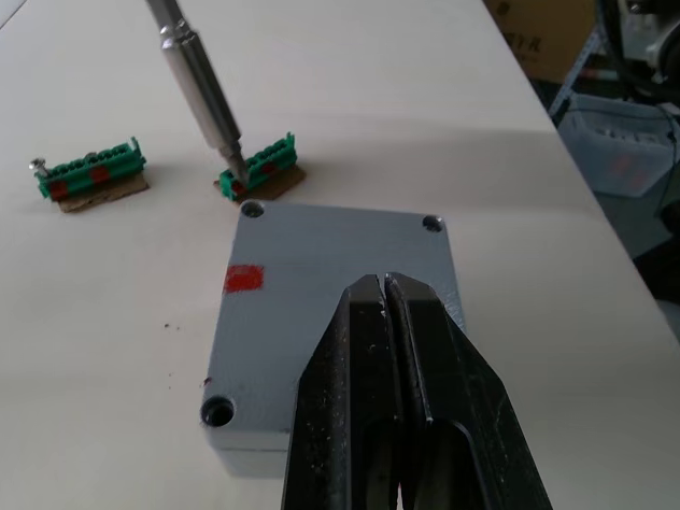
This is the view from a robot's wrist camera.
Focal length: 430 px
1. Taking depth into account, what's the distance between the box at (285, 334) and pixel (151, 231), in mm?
about 120 millimetres
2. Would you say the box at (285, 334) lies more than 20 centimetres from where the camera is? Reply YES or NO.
NO
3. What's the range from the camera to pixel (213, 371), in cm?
about 11.2 centimetres
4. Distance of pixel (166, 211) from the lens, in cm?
about 21.6 centimetres
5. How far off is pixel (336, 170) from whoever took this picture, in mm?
about 248 millimetres
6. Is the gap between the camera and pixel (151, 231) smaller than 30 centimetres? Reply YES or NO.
YES
